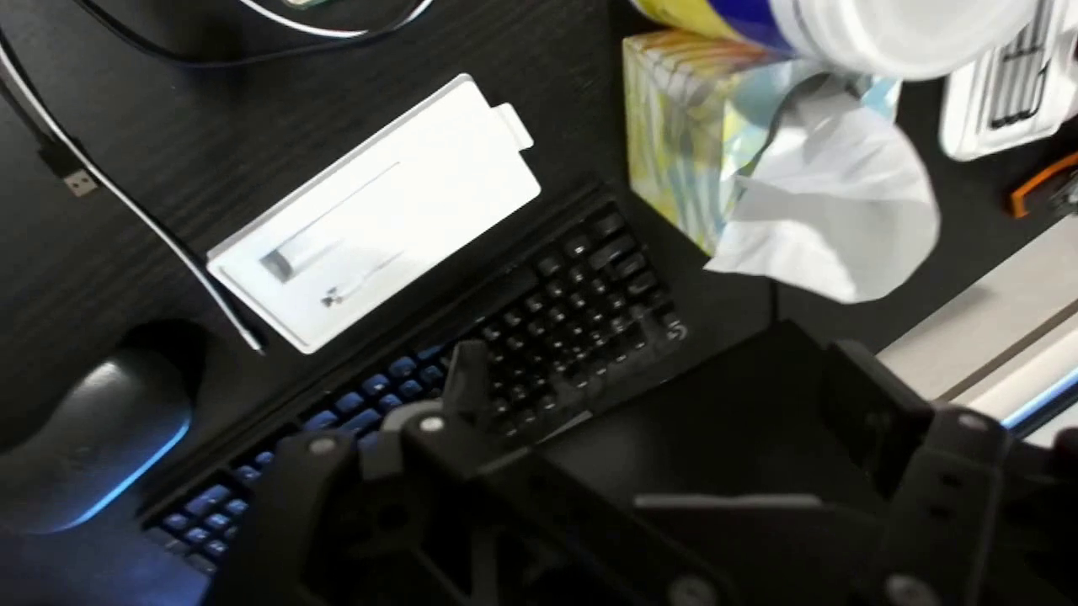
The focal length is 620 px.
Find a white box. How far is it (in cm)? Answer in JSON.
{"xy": [439, 203], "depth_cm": 43.1}
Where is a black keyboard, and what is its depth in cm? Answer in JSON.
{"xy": [564, 311], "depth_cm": 47.0}
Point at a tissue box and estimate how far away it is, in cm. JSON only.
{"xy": [682, 135], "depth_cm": 37.0}
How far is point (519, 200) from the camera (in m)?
0.446
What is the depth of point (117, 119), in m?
0.352
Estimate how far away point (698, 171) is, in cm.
36.4
